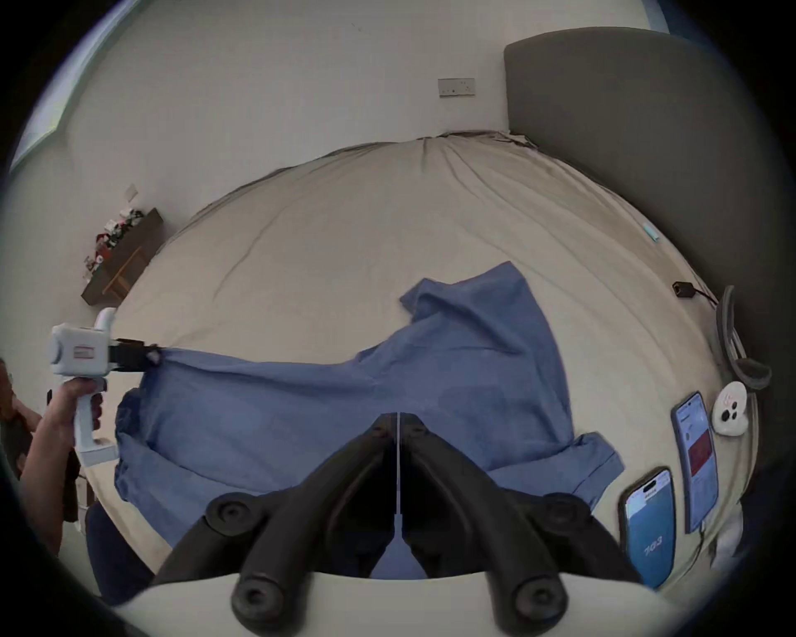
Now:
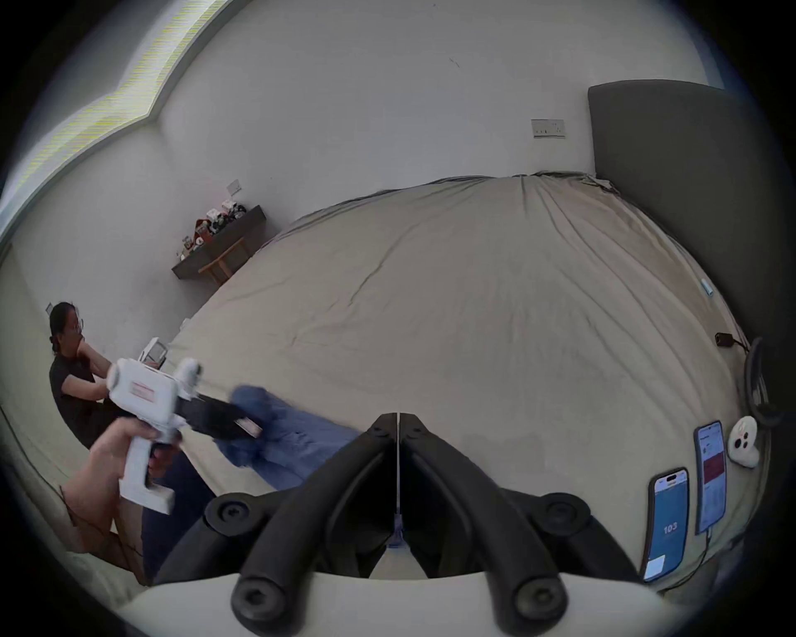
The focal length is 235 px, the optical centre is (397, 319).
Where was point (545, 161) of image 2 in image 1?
[452, 121]
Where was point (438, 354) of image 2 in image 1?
[289, 357]
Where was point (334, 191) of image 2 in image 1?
[227, 179]
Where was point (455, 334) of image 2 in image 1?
[310, 326]
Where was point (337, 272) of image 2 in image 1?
[208, 268]
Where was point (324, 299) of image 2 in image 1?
[191, 302]
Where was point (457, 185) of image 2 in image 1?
[354, 154]
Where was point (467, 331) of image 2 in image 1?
[327, 319]
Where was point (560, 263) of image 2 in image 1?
[460, 216]
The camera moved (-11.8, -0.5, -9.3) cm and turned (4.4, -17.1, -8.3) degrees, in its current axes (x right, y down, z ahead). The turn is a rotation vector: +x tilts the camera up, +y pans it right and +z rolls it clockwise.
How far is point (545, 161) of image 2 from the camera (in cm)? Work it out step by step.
Same point in image 1: (452, 121)
Lens distortion: too large to triangulate
Estimated depth ≈ 88.5 cm
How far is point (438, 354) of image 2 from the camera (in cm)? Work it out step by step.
Same point in image 1: (289, 357)
Lens distortion: too large to triangulate
Estimated depth ≈ 36.8 cm
